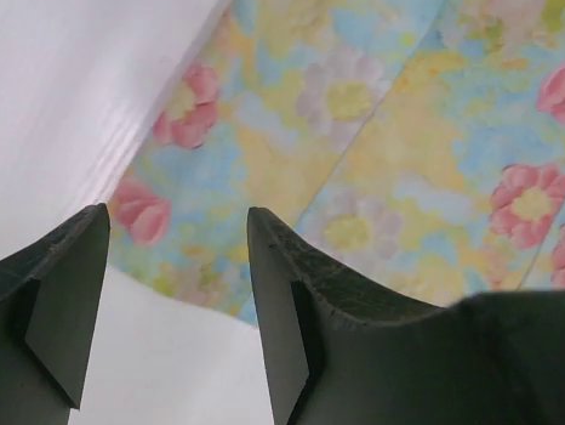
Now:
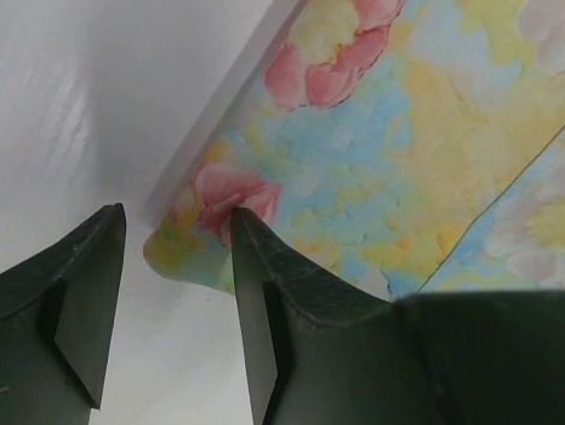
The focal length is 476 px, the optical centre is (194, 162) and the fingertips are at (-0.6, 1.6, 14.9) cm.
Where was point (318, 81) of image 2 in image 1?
[178, 131]
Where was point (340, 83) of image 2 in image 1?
[192, 133]
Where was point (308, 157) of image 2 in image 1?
[183, 183]
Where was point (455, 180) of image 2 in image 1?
[275, 201]
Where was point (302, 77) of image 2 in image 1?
[168, 127]
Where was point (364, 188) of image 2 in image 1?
[224, 208]
